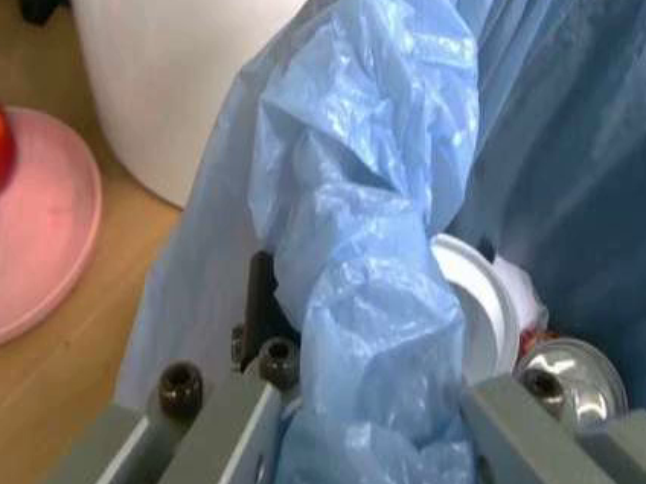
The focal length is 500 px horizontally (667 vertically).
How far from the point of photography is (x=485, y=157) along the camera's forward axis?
0.240m

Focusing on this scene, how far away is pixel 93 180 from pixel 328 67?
0.431 m

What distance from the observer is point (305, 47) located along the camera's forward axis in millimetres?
113

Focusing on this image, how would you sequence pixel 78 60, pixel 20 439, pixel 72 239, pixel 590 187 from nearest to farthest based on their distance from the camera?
pixel 590 187, pixel 20 439, pixel 72 239, pixel 78 60

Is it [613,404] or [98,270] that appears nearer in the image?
[613,404]

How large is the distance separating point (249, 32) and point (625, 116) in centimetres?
25.2

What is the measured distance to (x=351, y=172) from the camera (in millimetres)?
107

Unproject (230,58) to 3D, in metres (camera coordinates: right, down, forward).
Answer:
(-0.072, -0.108, 0.383)

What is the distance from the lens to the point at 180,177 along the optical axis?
1.565 ft

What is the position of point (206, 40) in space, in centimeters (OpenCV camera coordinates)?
(-9.0, -11.7, 37.5)

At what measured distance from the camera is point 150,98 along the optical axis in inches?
16.75

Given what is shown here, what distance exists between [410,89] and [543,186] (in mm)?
155

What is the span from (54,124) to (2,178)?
0.066 meters

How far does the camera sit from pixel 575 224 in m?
0.243

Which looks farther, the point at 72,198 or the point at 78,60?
the point at 78,60

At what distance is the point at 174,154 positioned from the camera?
1.508 feet

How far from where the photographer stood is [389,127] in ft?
0.370

